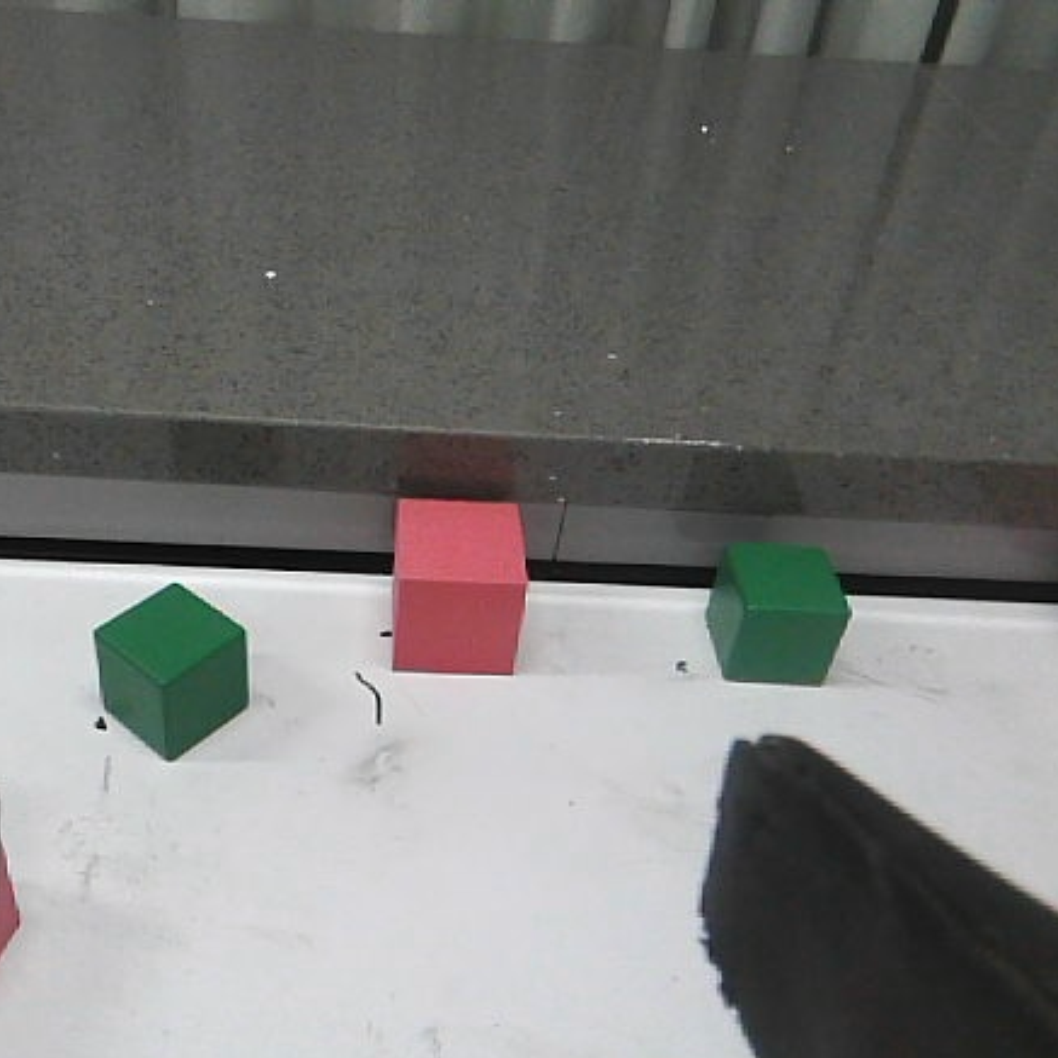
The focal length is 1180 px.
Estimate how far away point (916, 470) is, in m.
0.576
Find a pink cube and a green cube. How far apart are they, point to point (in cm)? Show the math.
Pink cube: at (458, 594), depth ≈ 53.8 cm
Green cube: at (168, 654), depth ≈ 50.7 cm
Offset across the image ≈ 12.8 cm
Depth offset = 53.8 − 50.7 = 3.1 cm
Total distance = √(offset across the image² + depth offset²) = √(12.8² + 3.1²) = 13.2 cm
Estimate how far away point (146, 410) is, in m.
0.570
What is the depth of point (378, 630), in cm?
59.5
